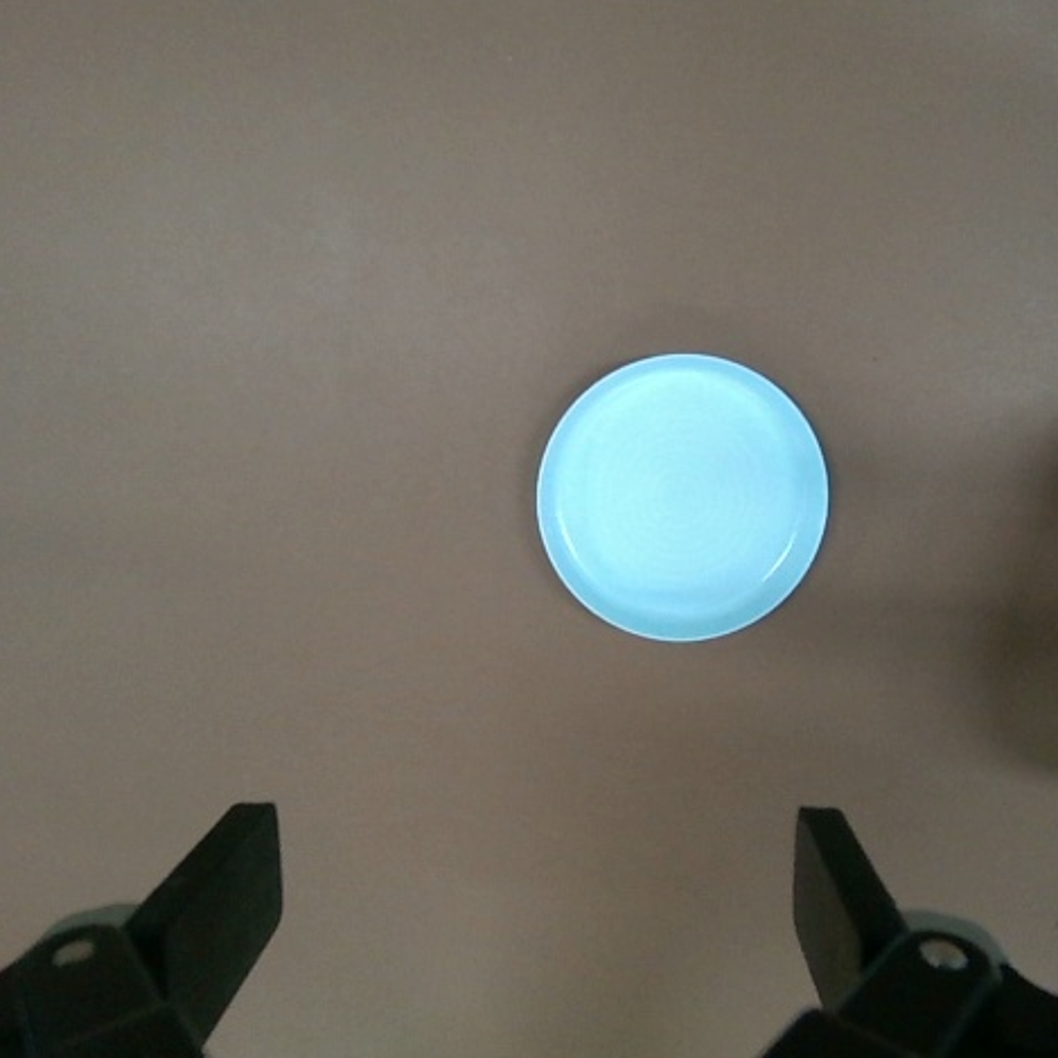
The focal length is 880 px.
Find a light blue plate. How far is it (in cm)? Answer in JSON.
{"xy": [682, 472], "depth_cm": 57.1}
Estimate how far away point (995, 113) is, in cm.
53.4
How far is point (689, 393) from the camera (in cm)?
56.1
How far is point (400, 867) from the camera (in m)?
0.631
